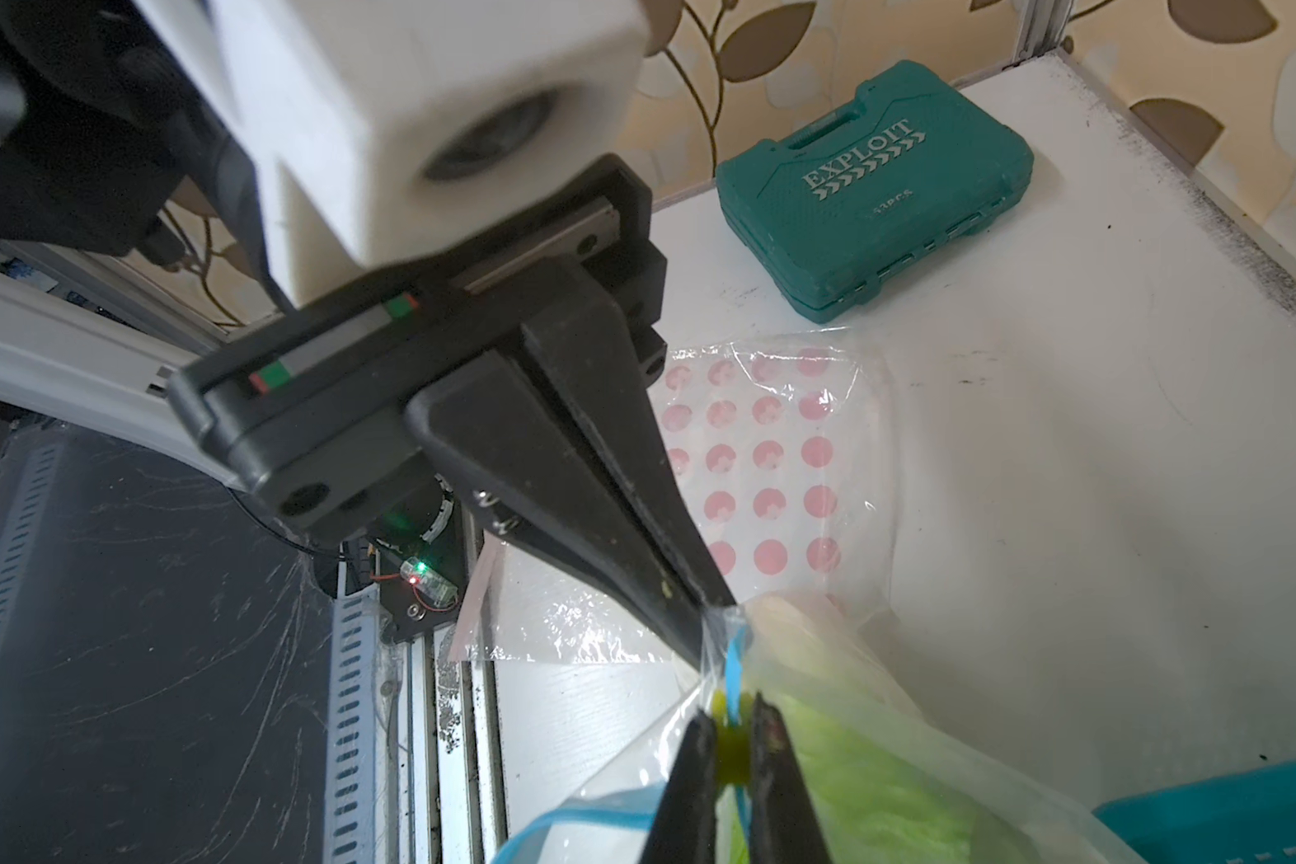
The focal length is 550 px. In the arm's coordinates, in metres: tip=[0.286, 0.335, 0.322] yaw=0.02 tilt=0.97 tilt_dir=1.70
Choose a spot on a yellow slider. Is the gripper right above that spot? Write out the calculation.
Yellow slider: at (729, 748)
Spot straight below the gripper: (801, 757)
Offset right in the image ≈ 0.002 m
Offset up in the image ≈ 0.000 m
Image right, in the arm's axes = (cos(yaw), sin(yaw)) = (cos(0.02), sin(0.02)) = (1.000, 0.020)
Image up, in the arm's axes = (-sin(yaw), cos(yaw)) = (-0.020, 1.000)
Move = offset right · image right + offset up · image up = 0.002 · (1.000, 0.020) + 0.000 · (-0.020, 1.000) = (0.002, 0.000) m
New position = tip + move = (0.286, 0.335) + (0.002, 0.000) = (0.288, 0.335) m
Length of the move = √(0.002² + 0.000²) = 0.002 m
Lined up (within 0.02 m)? 0.002 < 0.02, so yes
